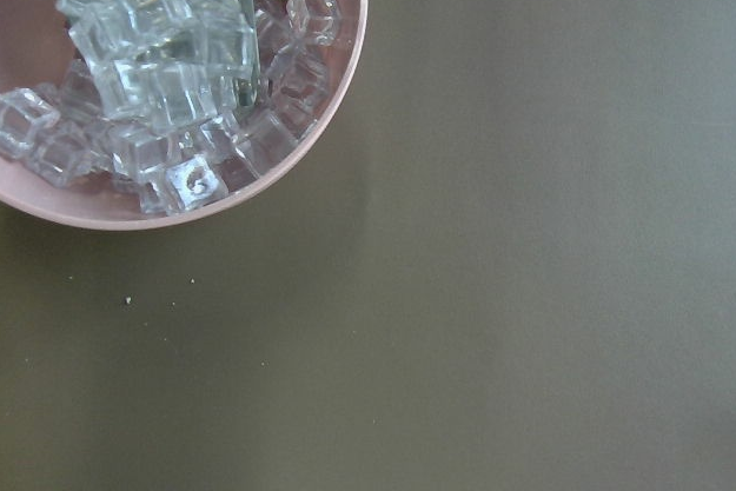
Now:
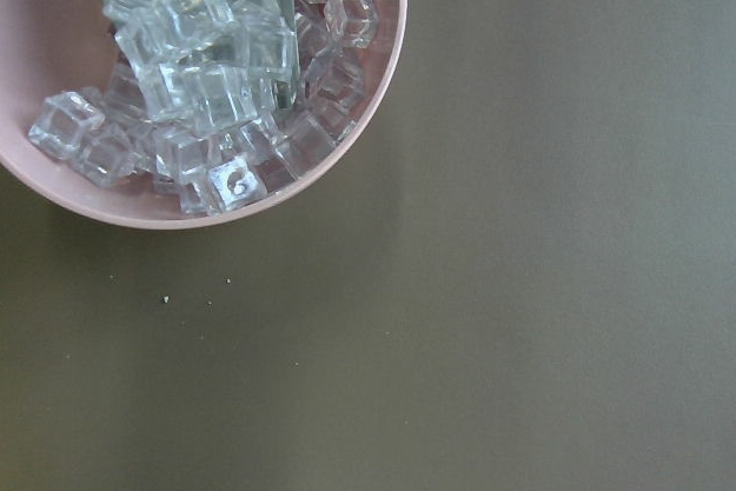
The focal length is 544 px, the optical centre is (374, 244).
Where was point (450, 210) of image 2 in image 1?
[416, 208]
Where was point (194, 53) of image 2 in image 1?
[152, 50]
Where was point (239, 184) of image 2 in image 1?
[199, 183]
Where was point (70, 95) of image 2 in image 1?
[23, 92]
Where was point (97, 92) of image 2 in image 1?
[52, 89]
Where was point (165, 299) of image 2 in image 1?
[127, 300]
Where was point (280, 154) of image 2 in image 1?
[241, 153]
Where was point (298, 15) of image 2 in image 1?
[259, 12]
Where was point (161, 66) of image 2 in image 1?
[117, 63]
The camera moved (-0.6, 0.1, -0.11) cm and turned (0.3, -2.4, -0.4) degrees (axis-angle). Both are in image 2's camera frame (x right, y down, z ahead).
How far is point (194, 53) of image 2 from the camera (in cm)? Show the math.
Match in image 1: (152, 50)
Lens distortion: small
Corrected for the turn = (152, 50) rotated by (-0.3, 2.4, 0.4) degrees = (180, 55)
Disparity in x = 180 - 194 = -14 px
Pixels from centre = 180 - 374 = -194 px
Depth = (focal length * move right - pixels from centre * move ahead) / disparity = (544 * (-0.6) - (-194) * (-0.11)) / (-14) = (-326.4 - 21.34) / (-14) = -347.74 / (-14) = 24.8 cm
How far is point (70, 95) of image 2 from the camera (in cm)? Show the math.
Match in image 1: (23, 92)
Lens distortion: small
Corrected for the turn = (23, 92) rotated by (-0.3, 2.4, 0.4) degrees = (56, 97)
Disparity in x = 56 - 70 = -14 px
Pixels from centre = 56 - 374 = -318 px
Depth = (focal length * move right - pixels from centre * move ahead) / disparity = (544 * (-0.6) - (-318) * (-0.11)) / (-14) = (-326.4 - 34.98) / (-14) = -361.38 / (-14) = 25.8 cm
